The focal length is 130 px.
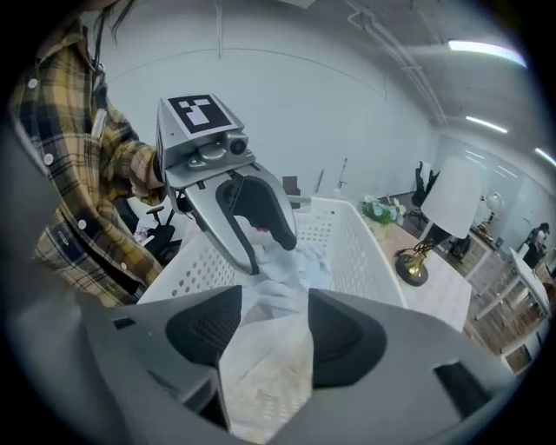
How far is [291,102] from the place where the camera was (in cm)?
110.5

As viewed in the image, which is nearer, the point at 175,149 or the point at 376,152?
the point at 175,149

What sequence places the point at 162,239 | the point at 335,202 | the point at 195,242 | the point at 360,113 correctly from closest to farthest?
the point at 195,242 < the point at 335,202 < the point at 162,239 < the point at 360,113

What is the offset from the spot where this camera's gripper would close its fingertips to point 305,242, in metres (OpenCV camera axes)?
(0.073, 0.001, 0.219)

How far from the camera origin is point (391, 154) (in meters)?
1.978

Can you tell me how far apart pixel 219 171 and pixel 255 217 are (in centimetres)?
6.9

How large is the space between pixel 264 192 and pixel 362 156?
2.347 m

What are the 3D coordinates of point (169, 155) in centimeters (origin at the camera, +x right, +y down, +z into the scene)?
(-10.9, -6.5, 10.0)

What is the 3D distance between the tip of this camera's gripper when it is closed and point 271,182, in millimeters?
106

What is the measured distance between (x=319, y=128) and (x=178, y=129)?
1720mm

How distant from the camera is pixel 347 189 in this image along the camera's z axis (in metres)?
2.010

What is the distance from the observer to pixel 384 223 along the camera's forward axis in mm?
419

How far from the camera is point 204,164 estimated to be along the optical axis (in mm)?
121

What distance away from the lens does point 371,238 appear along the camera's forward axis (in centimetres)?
18.2

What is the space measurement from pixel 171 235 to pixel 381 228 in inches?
58.09

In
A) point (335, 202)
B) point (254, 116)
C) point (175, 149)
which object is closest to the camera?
point (175, 149)

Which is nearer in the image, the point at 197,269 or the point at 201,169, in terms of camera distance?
the point at 201,169

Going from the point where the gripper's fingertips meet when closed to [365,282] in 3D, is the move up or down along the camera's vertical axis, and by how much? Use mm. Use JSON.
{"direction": "down", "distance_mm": 46}

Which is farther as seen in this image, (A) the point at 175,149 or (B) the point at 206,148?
(B) the point at 206,148

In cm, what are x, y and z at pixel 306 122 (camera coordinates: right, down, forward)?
(30.4, -112.3, 127.0)

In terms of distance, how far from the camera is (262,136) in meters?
1.215

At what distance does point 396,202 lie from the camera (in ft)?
1.274

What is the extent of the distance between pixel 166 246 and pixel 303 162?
5.560 feet

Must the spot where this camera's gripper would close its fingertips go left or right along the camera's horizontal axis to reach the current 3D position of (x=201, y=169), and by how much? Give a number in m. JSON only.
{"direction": "left", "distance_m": 0.075}

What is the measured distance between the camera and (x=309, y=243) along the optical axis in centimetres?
32.6

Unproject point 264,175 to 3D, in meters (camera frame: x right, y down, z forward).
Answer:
(-0.018, -0.054, 0.150)

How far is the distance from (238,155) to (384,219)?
1.683 feet
